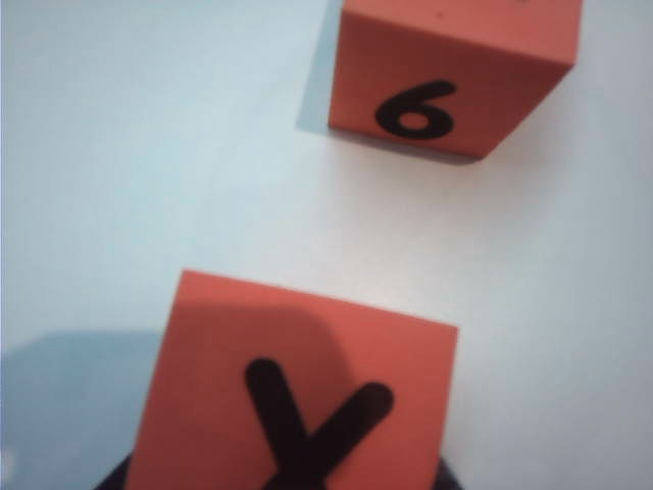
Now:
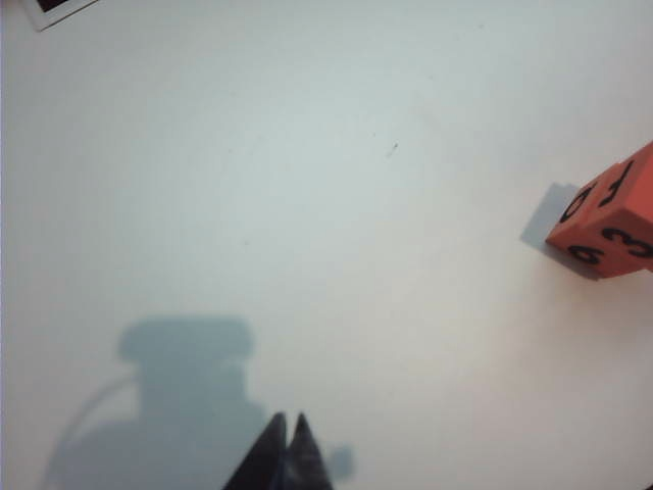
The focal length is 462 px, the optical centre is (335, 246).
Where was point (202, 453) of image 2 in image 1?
out of view
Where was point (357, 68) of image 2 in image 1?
out of view
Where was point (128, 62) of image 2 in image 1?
out of view
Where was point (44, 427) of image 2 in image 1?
out of view
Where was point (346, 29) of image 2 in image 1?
out of view
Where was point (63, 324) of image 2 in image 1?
out of view
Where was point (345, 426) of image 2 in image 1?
out of view
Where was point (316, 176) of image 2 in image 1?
out of view
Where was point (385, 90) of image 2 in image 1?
out of view
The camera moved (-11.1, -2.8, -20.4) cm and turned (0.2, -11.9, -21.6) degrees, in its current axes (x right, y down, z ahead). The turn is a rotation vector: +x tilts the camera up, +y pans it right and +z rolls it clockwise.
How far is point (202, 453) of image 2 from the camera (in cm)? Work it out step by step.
Match in image 1: out of view, so can't triangulate
Depth ≈ 32.5 cm
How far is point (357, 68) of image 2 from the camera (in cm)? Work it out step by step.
Match in image 1: out of view, so can't triangulate
Depth ≈ 38.4 cm
